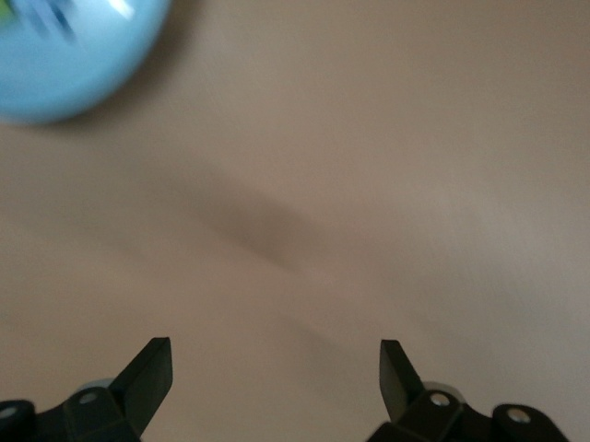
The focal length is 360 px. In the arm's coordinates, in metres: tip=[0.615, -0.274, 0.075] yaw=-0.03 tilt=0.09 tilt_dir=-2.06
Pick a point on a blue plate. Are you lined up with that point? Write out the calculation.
Blue plate: at (68, 51)
Where the gripper would land: (287, 296)
Gap right in the image: about -0.127 m
Gap up in the image: about 0.158 m
Image right, in the arm's axes = (cos(yaw), sin(yaw)) = (cos(-0.03), sin(-0.03)) = (1.000, -0.030)
Image up, in the arm's axes = (-sin(yaw), cos(yaw)) = (0.030, 1.000)
Move = gap right * image right + gap up * image up = -0.127 * (1.000, -0.030) + 0.158 * (0.030, 1.000) = (-0.122, 0.162) m
New position = tip + move = (0.615, -0.274) + (-0.122, 0.162) = (0.493, -0.112) m
Length of the move = sqrt((-0.122)^2 + 0.162^2) = 0.203 m
Lined up (within 0.02 m)? 0.203 >= 0.02, so no
